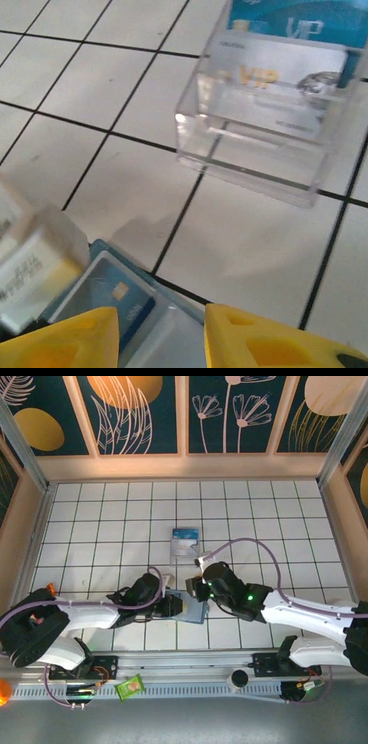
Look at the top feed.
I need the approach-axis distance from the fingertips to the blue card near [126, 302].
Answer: 100 millimeters
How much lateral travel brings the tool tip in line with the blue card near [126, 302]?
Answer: Left 20 millimeters
